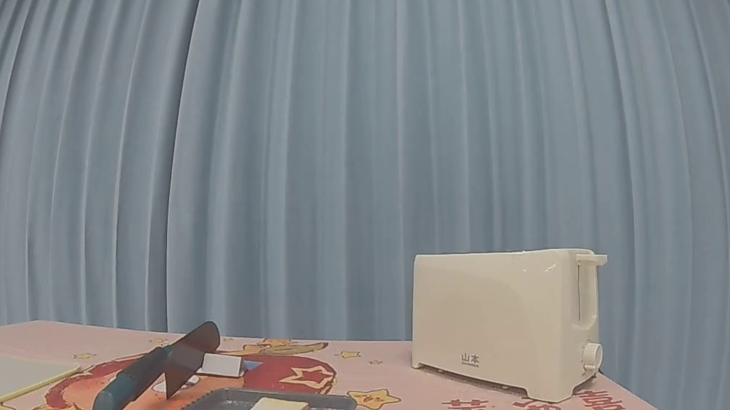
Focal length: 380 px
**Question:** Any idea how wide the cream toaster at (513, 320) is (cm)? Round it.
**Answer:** Approximately 15cm.

